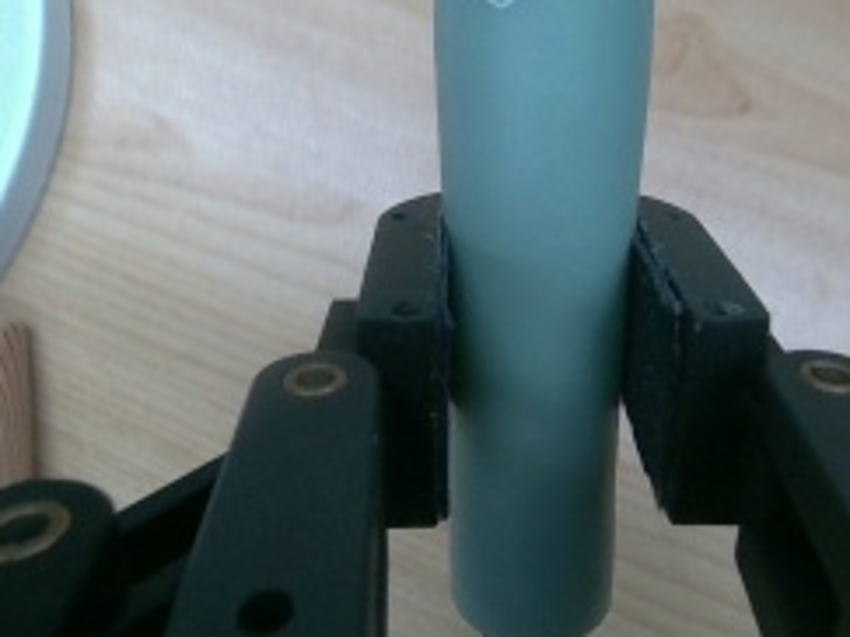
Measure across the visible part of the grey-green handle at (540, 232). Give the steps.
Physical size ≈ 2.2 cm
Opposite edges: (449, 232), (631, 232)
Size in the image = 631 − 449 = 182 px
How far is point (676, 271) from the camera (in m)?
0.08
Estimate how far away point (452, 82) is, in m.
0.09
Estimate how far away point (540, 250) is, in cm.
8.6
